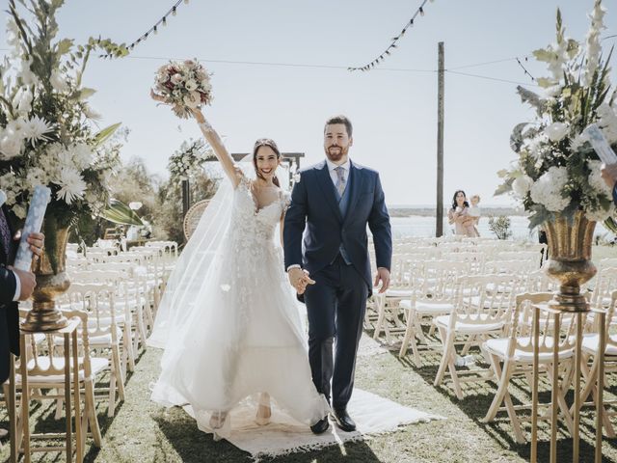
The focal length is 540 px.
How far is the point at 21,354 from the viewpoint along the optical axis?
258 cm

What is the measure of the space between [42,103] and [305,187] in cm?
199

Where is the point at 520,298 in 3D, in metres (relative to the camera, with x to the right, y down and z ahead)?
(1.37, 0.43, 3.49)

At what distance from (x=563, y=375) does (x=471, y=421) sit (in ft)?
5.02

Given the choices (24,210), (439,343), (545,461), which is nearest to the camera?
(24,210)

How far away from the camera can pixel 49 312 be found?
102 inches

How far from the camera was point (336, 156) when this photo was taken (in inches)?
161

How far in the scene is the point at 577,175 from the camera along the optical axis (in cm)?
247

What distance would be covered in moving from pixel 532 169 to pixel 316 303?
1.82m

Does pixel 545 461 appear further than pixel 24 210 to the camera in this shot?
Yes

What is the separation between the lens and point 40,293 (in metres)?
2.55

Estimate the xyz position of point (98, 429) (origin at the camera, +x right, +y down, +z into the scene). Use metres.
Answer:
(-1.50, 1.42, 3.84)

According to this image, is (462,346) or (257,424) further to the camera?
(462,346)

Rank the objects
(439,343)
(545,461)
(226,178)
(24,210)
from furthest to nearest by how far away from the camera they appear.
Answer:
(439,343), (226,178), (545,461), (24,210)

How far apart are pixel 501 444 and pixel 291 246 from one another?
6.67ft

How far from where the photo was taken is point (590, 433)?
4020 mm

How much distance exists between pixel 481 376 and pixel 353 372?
167 cm

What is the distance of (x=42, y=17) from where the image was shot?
7.99ft

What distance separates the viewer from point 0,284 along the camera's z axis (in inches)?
82.3

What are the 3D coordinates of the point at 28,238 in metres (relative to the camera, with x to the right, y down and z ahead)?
(-1.17, 0.03, 2.24)

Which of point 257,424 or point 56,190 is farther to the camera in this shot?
point 257,424

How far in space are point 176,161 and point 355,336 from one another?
597cm

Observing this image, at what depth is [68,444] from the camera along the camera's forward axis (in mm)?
2660
